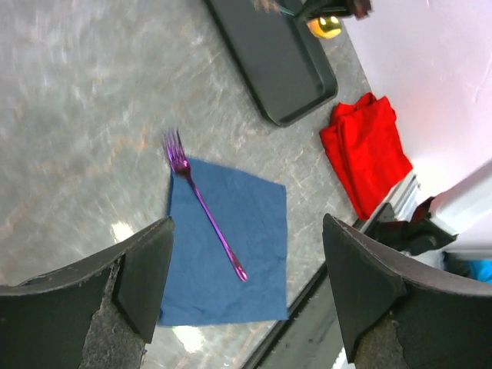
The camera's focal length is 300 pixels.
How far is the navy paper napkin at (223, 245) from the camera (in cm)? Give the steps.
Physical size ≈ 19.9 cm
Opposite edges: (223, 167), (223, 323)
Apparent size = 323 - 167 = 156 px
Distance = focal length · physical size / apparent size = 300 · 19.9 / 156 = 38.3 cm
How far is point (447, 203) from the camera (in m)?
0.487
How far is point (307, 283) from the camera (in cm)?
48.2
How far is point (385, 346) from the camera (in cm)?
8.0
